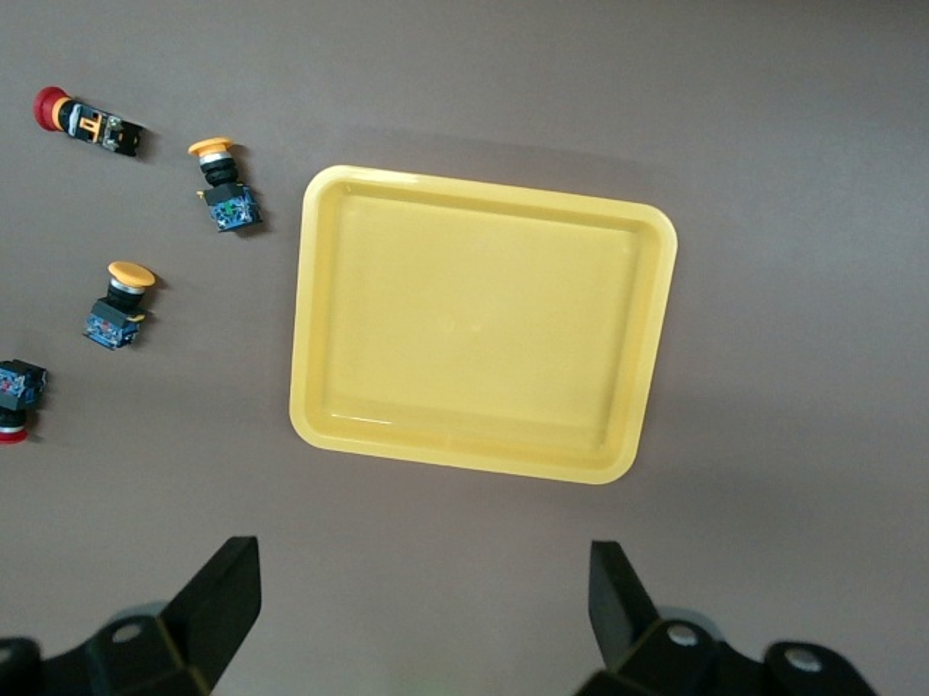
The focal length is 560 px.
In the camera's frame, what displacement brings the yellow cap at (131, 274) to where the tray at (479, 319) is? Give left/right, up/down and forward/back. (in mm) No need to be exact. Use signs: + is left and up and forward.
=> (-323, -41, +26)
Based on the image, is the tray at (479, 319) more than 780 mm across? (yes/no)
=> no
